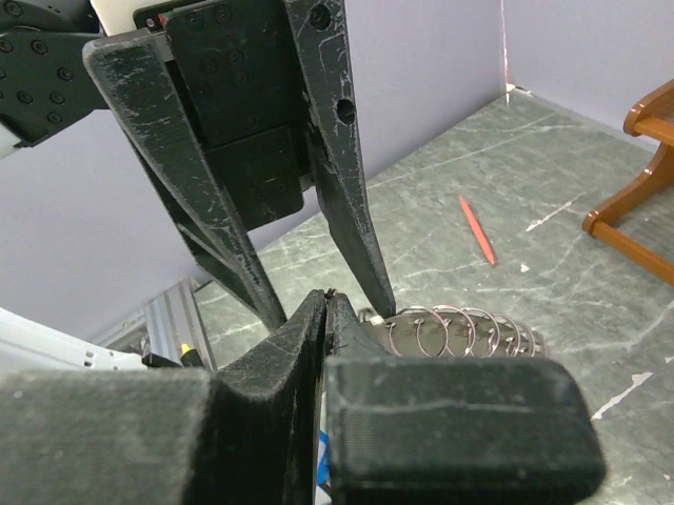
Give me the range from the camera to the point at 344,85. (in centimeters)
15.6 cm

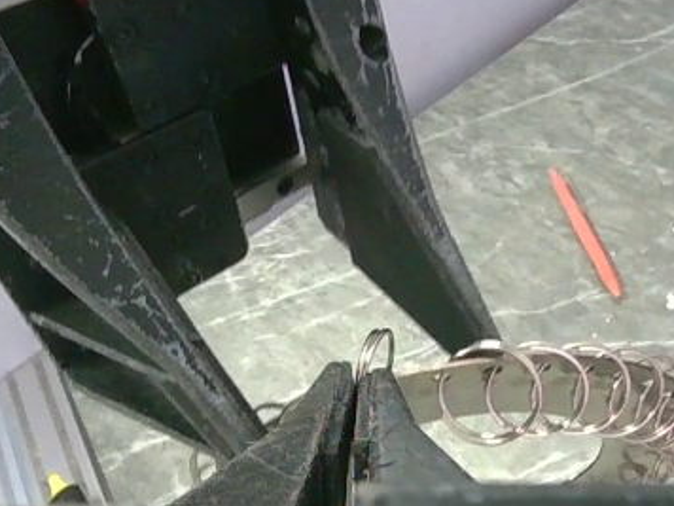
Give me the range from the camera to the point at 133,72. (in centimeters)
15.4 cm

